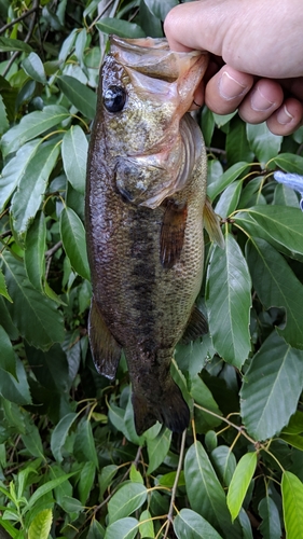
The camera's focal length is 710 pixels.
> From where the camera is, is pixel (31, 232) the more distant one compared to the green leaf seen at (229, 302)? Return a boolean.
True
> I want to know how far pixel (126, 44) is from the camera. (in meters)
0.397
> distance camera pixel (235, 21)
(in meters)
0.393
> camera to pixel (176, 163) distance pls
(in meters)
0.406
